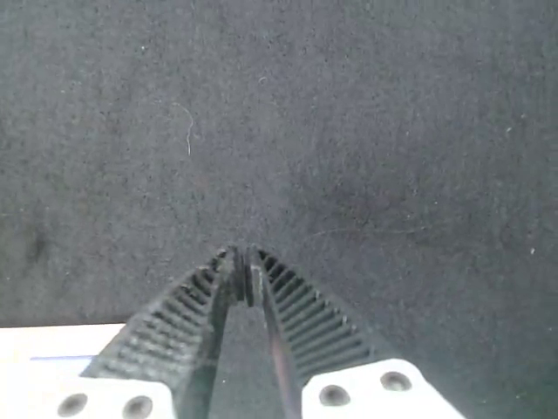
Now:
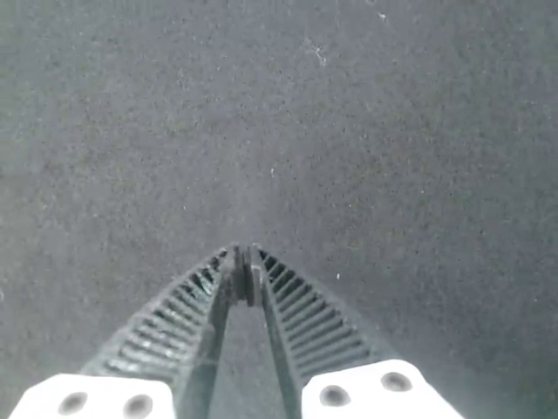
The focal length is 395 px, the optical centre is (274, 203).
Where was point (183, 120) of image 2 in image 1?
[437, 46]
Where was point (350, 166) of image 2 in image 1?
out of view
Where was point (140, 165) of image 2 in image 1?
[377, 74]
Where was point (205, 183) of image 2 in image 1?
[436, 117]
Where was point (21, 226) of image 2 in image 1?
[231, 88]
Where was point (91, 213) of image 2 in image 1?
[310, 103]
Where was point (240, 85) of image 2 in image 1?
[507, 34]
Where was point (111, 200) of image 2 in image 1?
[334, 97]
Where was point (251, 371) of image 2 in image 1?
[415, 308]
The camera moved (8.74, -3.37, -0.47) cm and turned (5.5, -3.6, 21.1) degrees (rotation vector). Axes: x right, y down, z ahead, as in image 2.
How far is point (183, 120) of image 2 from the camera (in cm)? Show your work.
In image 1: (437, 46)
Lens distortion: small
With the camera's turn undone = (437, 46) rotated by (-5.5, 3.6, -21.1) degrees = (399, 34)
Disparity in x = 399 - 183 = 216 px
Pixels from centre = 399 - 274 = 125 px
Depth = (focal length · move right - pixels from centre · move ahead) / disparity = (395 · 8.74 - 125 · (-0.47)) / 216 = (3452.3 - (-58.75)) / 216 = 3511.05 / 216 = 16.3 cm
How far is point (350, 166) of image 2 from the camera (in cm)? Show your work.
In image 1: out of view, so can't triangulate
Depth ≈ 15.5 cm
